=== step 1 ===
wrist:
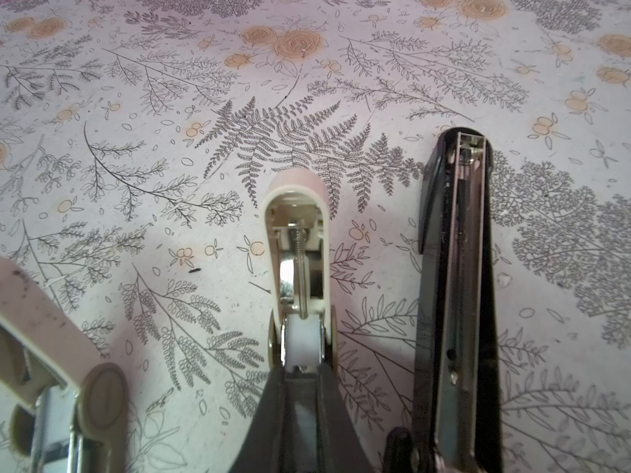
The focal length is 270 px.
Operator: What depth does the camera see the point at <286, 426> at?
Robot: Approximately 8.1 cm.
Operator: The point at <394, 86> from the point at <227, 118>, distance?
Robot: Approximately 12.9 cm.
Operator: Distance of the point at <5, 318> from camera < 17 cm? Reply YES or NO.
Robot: YES.
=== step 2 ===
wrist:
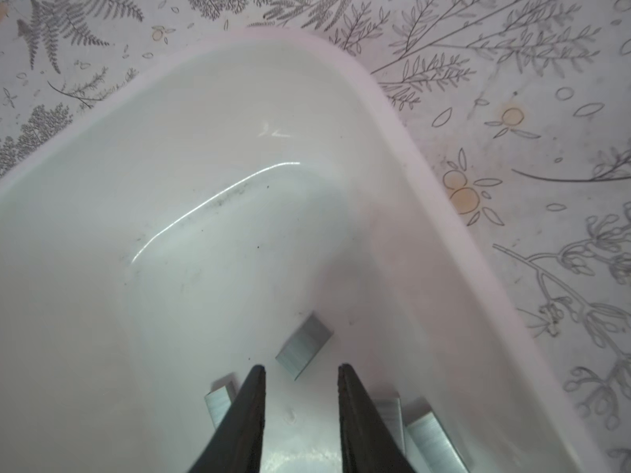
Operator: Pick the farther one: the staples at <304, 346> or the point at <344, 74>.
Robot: The staples at <304, 346>.
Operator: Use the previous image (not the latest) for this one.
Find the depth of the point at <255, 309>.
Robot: Approximately 13.4 cm.
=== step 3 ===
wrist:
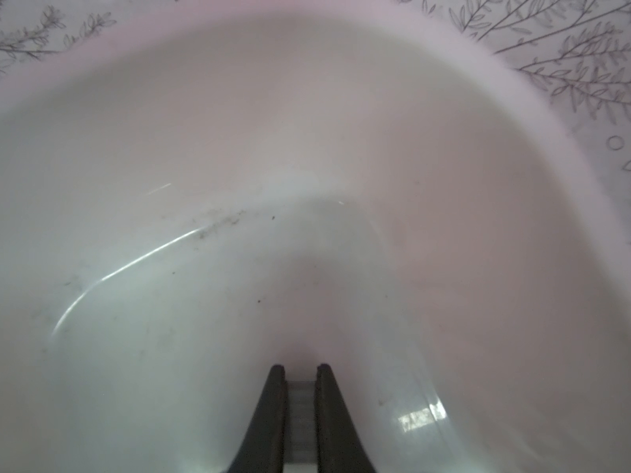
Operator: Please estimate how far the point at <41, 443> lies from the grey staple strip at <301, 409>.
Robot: Approximately 9.6 cm.
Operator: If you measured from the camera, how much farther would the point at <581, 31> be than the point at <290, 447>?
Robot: Approximately 2.1 cm.
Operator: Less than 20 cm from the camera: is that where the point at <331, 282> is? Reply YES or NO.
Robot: YES.
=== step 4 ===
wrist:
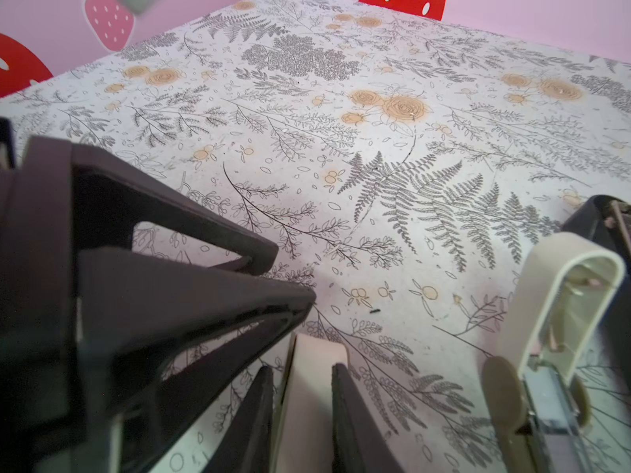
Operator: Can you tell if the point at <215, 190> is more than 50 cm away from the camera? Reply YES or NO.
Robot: NO.
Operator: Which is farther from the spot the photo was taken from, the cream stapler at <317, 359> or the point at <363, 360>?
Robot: The point at <363, 360>.
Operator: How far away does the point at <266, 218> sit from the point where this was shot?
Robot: Approximately 19.1 cm.
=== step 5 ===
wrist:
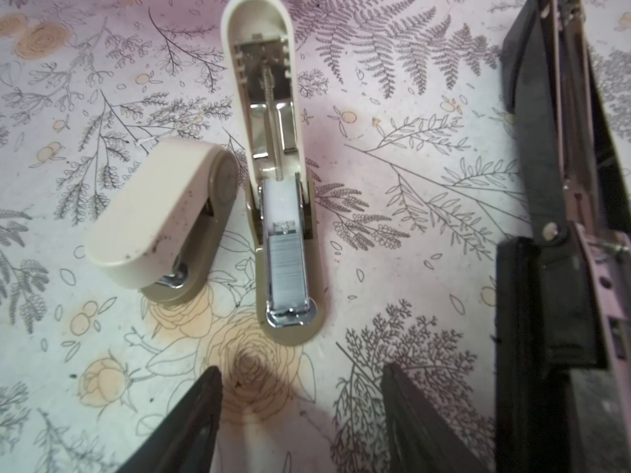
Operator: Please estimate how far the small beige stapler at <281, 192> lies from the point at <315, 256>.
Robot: Approximately 2.9 cm.
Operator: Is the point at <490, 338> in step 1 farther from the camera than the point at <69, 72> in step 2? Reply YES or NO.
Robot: NO.
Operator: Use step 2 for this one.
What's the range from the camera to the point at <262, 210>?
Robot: Approximately 13.6 cm.
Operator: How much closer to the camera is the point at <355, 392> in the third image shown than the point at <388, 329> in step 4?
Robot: 5.2 cm.
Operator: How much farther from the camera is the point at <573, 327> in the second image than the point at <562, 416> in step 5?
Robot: 2.6 cm.
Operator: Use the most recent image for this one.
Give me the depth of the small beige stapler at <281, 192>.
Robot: Approximately 10.4 cm.
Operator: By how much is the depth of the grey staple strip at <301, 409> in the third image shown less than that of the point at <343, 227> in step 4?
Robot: 9.1 cm.
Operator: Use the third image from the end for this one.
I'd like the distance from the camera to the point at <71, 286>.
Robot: Approximately 9.7 cm.
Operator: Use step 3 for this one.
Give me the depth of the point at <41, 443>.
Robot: Approximately 9.4 cm.
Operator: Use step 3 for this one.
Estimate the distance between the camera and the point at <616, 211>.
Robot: Approximately 11.1 cm.
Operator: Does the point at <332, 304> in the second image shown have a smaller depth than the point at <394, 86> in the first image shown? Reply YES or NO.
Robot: YES.
